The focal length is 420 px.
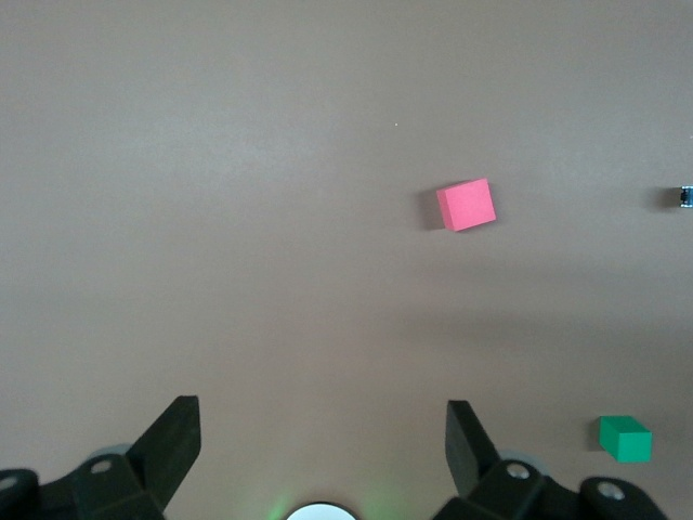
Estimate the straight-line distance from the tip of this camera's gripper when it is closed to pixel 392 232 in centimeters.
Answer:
50.0

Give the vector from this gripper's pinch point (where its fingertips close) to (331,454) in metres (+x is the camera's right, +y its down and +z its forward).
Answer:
(-0.020, 0.260, 0.546)

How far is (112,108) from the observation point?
0.62m

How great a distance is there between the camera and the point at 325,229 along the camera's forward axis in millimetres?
647

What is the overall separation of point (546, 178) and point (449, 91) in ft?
0.64

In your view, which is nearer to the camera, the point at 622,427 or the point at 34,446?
the point at 622,427

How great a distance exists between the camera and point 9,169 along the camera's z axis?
641mm

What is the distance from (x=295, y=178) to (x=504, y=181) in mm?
315

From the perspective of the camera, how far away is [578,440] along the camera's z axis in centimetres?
69.6

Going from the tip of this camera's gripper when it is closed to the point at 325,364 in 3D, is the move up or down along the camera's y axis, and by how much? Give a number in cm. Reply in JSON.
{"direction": "down", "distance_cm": 10.0}

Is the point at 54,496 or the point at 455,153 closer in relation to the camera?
the point at 54,496

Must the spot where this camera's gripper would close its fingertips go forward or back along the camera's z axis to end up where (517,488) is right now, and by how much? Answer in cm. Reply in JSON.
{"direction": "back", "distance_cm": 6.6}

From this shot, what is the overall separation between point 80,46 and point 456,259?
0.64 m

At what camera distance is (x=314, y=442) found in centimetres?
70.7

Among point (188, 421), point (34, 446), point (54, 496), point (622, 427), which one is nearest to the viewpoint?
point (54, 496)

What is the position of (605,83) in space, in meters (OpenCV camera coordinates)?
(0.371, -0.262, 0.602)

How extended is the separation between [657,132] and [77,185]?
87.8cm

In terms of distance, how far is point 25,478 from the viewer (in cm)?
9.8

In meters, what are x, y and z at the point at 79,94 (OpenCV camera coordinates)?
(-0.404, -0.254, 0.621)

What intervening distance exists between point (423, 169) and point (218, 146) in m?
0.31

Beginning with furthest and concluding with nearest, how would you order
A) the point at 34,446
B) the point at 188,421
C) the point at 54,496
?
the point at 34,446, the point at 188,421, the point at 54,496

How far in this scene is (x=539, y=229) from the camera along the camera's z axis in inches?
25.19

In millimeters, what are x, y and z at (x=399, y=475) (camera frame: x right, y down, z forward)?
(84, 360, 714)

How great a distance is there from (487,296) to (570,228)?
16.1 centimetres

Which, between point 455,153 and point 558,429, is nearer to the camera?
point 455,153

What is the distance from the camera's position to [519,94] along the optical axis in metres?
0.61

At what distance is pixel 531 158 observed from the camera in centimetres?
62.3
